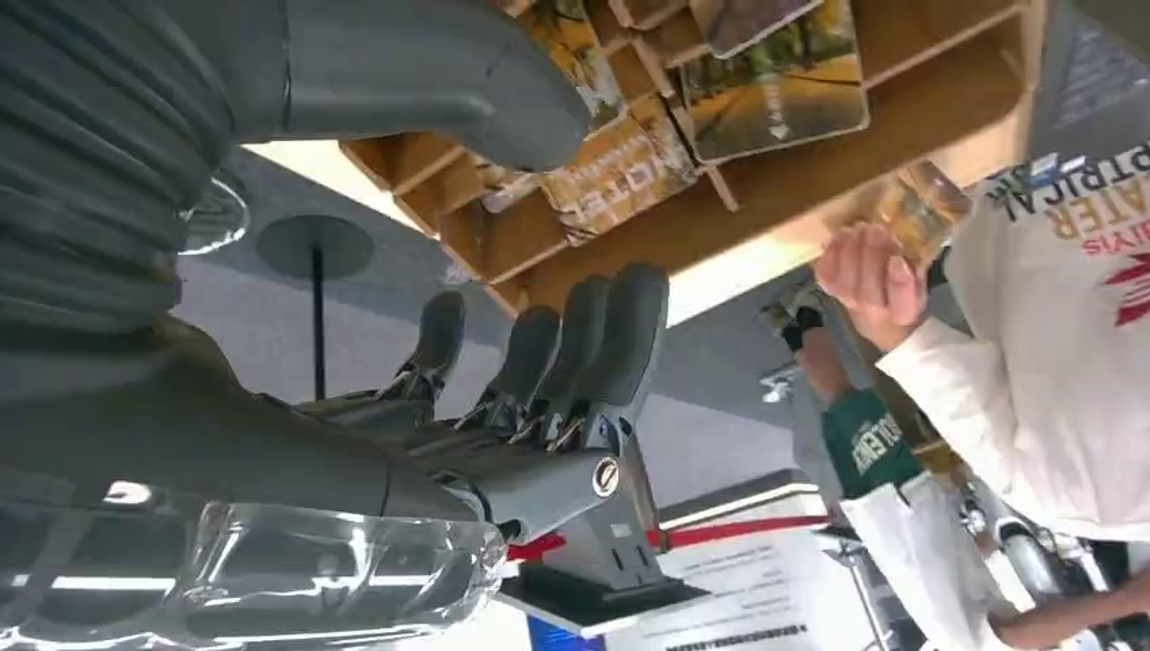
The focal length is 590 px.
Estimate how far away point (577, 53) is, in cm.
18.3
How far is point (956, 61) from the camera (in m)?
0.20
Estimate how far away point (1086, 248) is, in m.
0.69
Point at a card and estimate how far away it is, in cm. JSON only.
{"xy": [776, 98], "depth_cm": 18.8}
